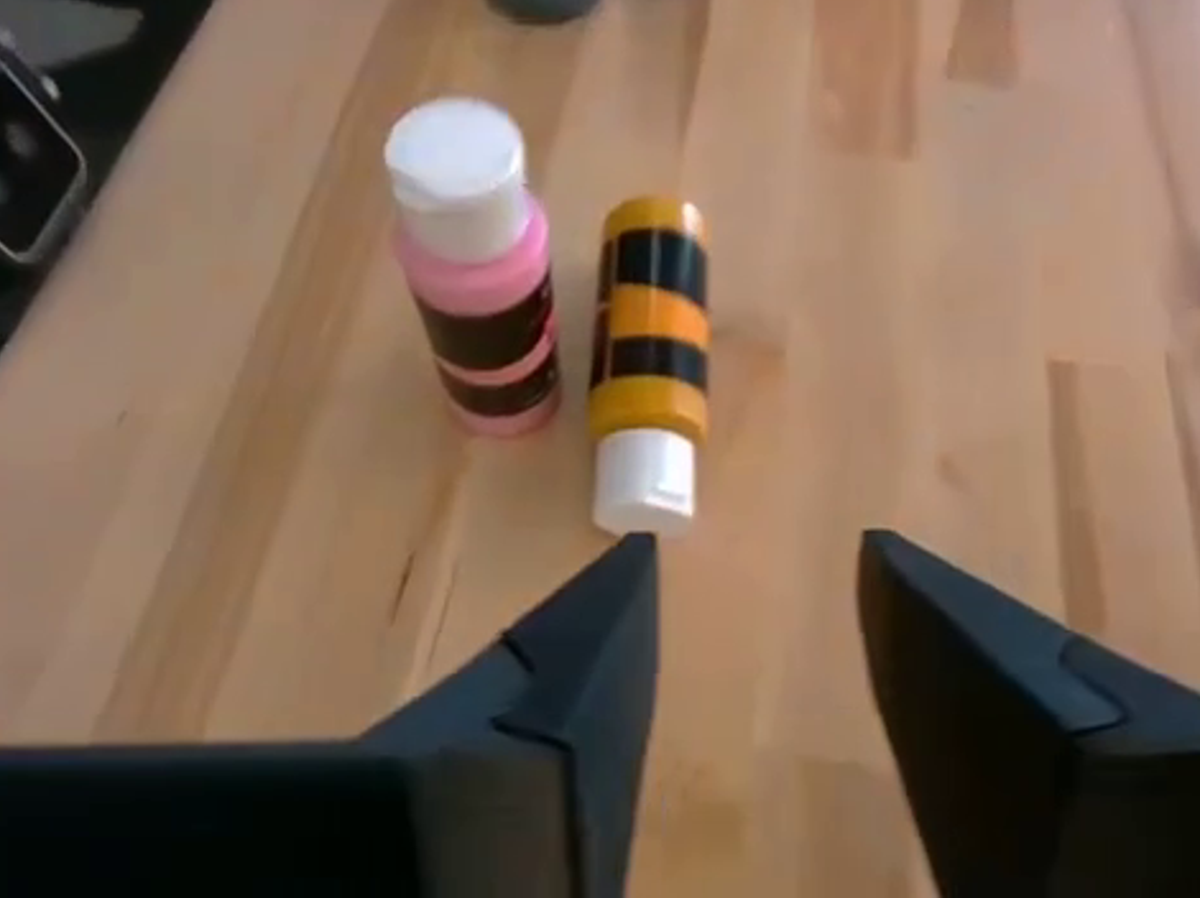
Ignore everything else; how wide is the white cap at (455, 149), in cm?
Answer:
Looks like 2.5 cm.
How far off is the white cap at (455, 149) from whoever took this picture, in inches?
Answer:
About 6.5 in from the camera.
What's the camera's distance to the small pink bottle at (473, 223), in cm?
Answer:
About 17.0 cm.
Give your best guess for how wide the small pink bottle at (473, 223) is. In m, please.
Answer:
It's about 0.031 m across.
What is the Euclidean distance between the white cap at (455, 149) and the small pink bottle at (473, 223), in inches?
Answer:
0.6 in
